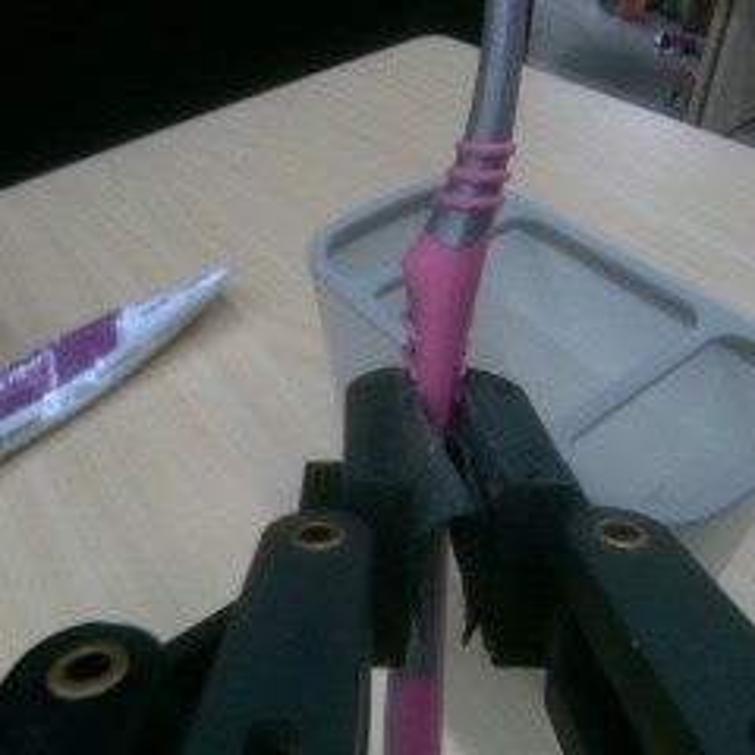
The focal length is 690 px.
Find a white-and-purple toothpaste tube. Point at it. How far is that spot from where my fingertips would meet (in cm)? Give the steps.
Where the fingertips would meet: at (417, 417), depth ≈ 11.2 cm
White-and-purple toothpaste tube: at (73, 369), depth ≈ 33.2 cm
Ahead = object depth − fingertip depth = 33.2 − 11.2 = 22.0 cm
Right of the fingertips ≈ -15.0 cm
Down from the fingertips ≈ -1.0 cm
Straight-line distance = √(ahead² + right² + down²) = √(22.0² + (-15.0)² + (-1.0)²) = 26.6 cm
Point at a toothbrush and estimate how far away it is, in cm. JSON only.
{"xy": [445, 256], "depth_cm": 9.1}
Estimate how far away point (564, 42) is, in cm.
200.9
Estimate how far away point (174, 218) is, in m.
0.454
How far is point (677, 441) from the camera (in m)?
0.181
